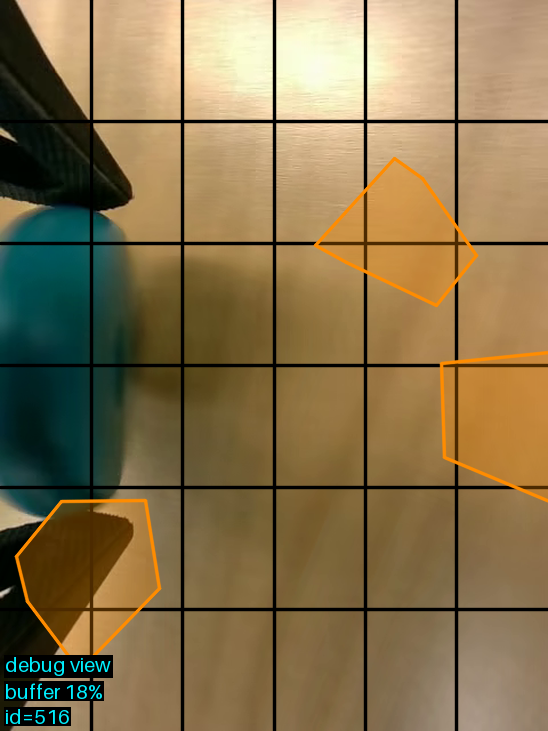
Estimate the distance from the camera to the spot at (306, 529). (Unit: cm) 12.4
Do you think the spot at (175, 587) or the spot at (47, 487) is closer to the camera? spot at (47, 487)
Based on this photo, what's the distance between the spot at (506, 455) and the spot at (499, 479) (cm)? 0.6
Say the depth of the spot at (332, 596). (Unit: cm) 12.5
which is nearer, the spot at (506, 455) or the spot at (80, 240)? spot at (80, 240)
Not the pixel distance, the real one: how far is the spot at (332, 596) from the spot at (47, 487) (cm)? 8.6
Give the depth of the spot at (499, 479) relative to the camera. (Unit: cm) 10.8
